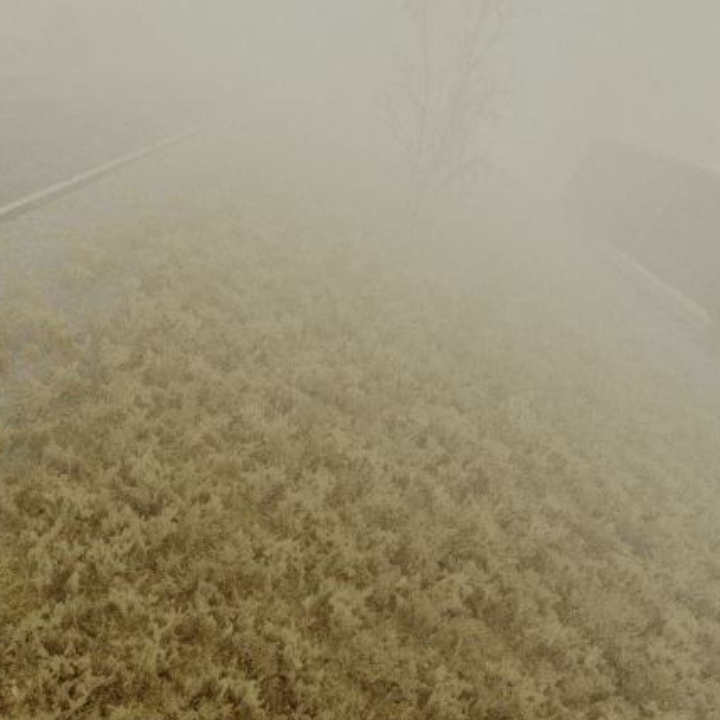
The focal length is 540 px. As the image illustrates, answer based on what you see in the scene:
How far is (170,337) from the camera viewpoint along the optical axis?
9.00m

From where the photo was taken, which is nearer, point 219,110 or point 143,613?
point 143,613

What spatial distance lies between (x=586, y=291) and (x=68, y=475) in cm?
2018

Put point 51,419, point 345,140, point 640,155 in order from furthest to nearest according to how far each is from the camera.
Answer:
point 345,140, point 640,155, point 51,419

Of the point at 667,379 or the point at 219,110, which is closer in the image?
the point at 667,379

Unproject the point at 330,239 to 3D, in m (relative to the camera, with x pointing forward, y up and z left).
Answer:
(16.98, 3.74, 1.01)

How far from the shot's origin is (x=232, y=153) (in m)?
21.8

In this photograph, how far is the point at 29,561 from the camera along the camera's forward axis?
462 centimetres

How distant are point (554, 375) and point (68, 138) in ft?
51.4

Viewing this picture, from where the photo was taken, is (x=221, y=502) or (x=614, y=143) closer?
(x=221, y=502)

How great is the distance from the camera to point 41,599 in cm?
484

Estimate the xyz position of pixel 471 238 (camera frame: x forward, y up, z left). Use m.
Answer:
(22.67, 4.91, -4.38)

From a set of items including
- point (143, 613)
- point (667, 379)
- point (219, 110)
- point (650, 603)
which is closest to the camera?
point (143, 613)

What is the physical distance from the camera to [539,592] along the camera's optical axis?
7.30m

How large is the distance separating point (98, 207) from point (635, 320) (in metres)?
18.3

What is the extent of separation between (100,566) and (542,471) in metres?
7.61

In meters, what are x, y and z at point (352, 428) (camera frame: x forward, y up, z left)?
(8.85, -1.13, 0.17)

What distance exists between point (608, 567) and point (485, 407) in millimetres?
3428

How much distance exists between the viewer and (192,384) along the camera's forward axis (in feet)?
25.9

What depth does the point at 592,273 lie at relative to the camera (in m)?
25.6

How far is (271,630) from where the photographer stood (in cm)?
533

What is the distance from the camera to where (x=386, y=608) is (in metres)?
6.39
